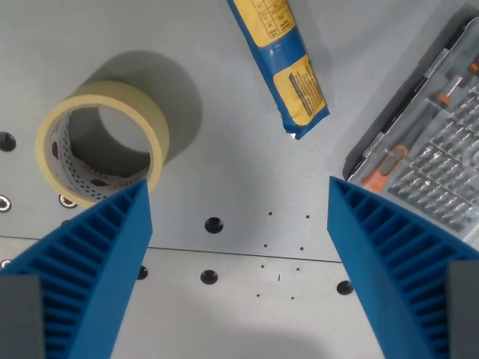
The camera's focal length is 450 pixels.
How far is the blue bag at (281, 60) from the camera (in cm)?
34.0
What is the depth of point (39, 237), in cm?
43.0
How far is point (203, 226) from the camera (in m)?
0.43
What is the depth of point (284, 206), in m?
0.42
